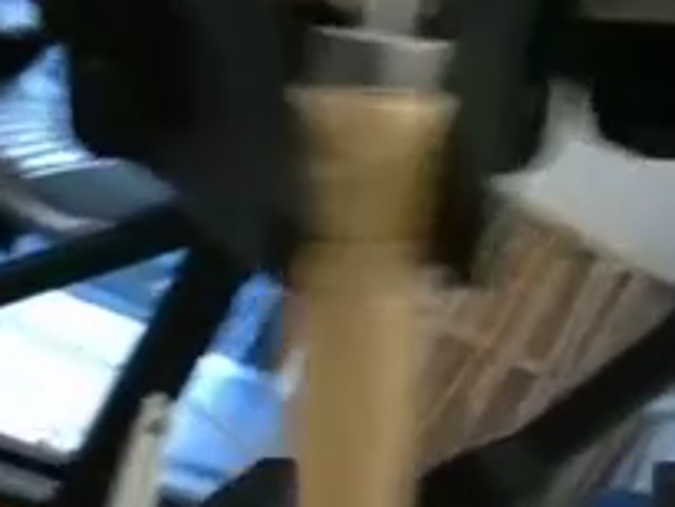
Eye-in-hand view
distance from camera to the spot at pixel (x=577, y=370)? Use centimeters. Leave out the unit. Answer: 376.9
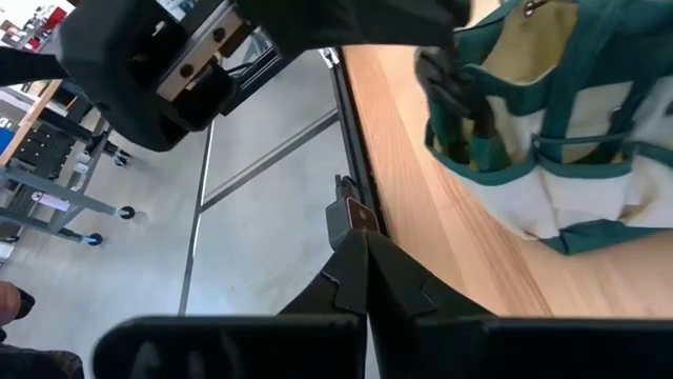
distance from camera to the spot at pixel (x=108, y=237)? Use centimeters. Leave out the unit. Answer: 318.4
